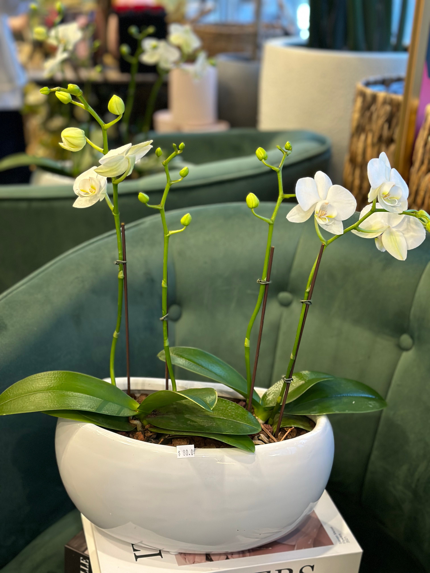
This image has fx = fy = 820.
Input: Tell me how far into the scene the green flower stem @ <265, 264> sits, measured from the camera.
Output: 92.7 centimeters
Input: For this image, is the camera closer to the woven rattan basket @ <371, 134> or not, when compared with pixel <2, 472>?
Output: No
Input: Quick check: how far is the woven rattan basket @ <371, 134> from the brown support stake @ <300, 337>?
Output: 77.3 centimeters
